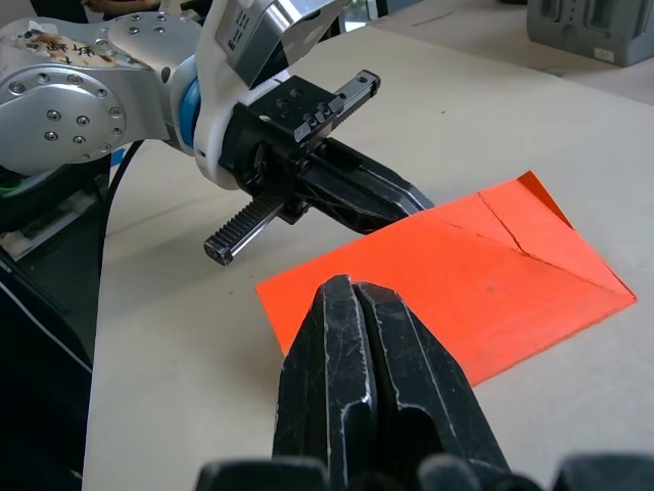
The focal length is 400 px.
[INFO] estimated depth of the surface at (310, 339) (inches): 2.7
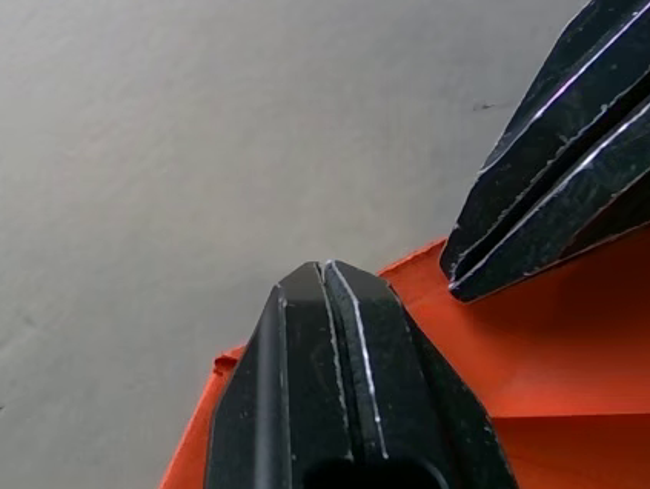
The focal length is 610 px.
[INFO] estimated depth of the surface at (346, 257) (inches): 4.4
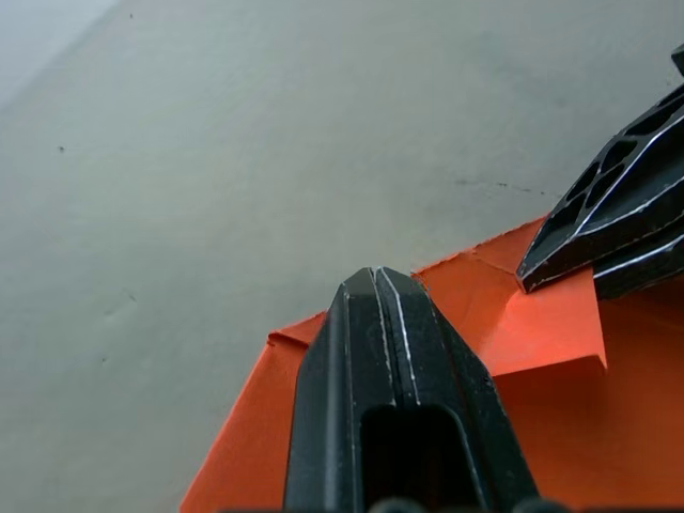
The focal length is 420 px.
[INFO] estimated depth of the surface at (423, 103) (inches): 5.6
